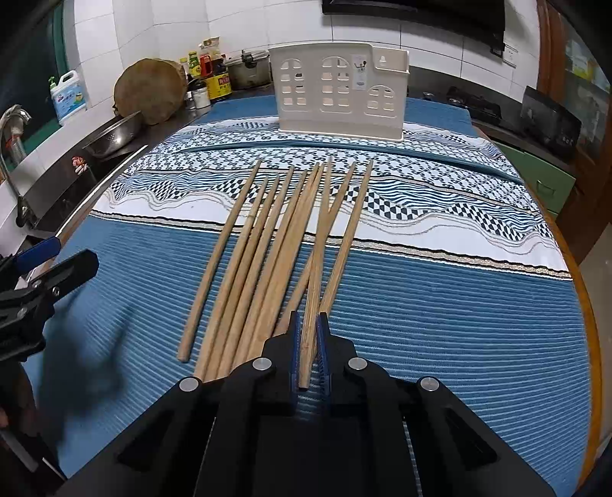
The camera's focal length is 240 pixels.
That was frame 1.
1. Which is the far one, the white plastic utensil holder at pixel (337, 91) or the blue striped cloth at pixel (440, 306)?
the white plastic utensil holder
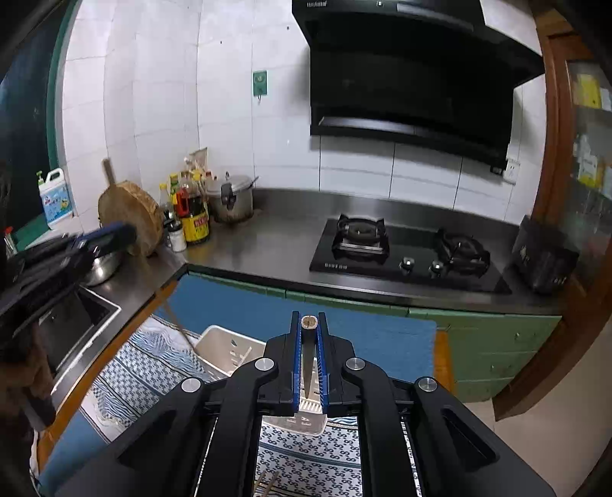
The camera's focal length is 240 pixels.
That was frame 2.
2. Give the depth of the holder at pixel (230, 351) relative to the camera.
33.8 cm
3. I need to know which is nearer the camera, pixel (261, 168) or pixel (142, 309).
pixel (142, 309)
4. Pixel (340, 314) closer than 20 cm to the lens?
no
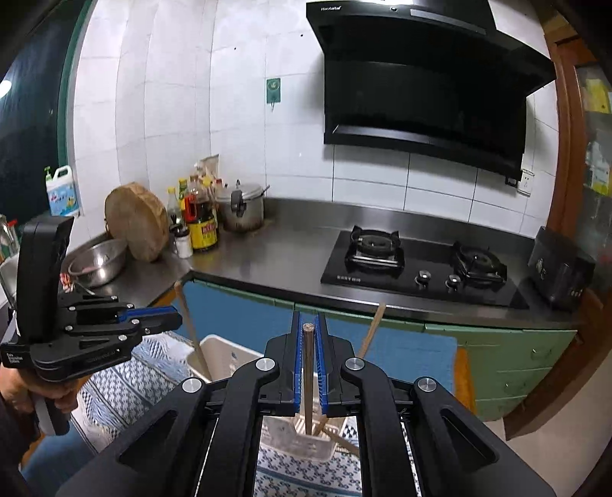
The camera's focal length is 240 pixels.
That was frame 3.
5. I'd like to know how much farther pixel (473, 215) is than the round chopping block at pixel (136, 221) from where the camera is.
17.7 cm
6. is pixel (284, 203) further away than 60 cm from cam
yes
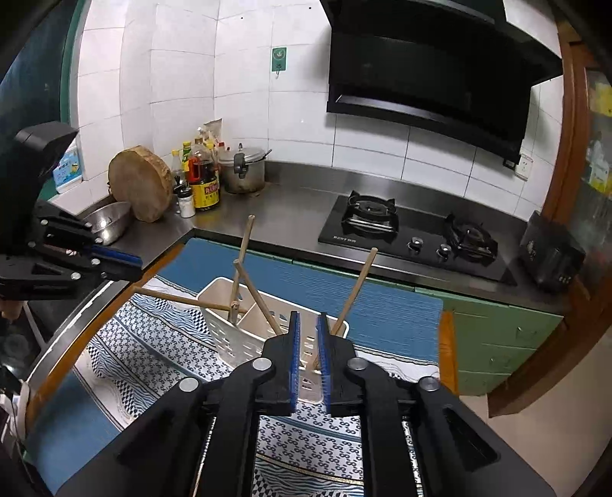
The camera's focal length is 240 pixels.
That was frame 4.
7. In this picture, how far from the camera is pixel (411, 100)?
71.1 cm
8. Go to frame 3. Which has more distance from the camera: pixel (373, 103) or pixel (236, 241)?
pixel (236, 241)
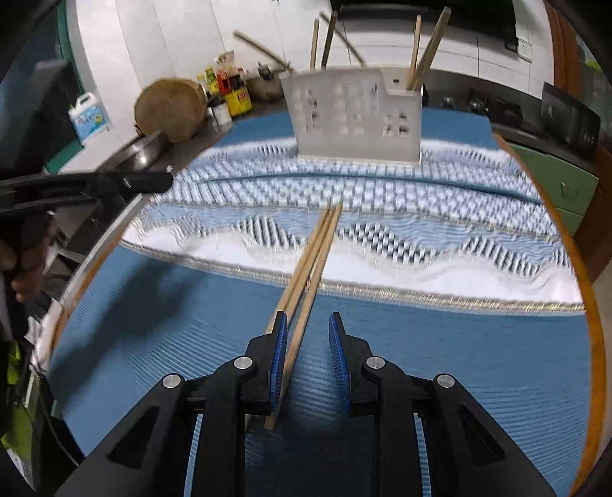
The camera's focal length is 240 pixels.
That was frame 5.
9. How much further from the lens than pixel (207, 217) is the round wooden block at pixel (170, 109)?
36.4 cm
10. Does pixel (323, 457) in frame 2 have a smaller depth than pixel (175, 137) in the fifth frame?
yes
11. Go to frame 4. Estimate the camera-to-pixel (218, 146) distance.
103.7 cm
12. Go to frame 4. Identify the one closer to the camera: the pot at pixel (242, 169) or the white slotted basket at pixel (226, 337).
the white slotted basket
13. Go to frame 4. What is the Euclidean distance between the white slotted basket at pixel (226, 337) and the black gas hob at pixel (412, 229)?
78.3 cm
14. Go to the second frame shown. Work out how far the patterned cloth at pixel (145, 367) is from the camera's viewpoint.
37.7 cm
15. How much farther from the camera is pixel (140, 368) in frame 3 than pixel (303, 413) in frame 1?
24.5 cm
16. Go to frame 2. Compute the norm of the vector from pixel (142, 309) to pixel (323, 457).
61.5 cm
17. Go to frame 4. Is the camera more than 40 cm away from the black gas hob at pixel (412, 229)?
yes
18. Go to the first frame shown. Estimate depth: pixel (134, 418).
9.8 cm
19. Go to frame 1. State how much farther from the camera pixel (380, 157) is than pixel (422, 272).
9.8 cm
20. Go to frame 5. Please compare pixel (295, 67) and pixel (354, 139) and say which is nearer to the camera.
pixel (354, 139)
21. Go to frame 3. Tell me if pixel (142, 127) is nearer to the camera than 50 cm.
no
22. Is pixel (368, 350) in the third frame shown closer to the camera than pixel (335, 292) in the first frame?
no
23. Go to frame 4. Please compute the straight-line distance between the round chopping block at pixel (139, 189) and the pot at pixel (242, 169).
42.3 cm
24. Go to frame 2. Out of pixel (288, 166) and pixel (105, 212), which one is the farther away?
pixel (288, 166)
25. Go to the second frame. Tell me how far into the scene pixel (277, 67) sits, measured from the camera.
79.4 cm
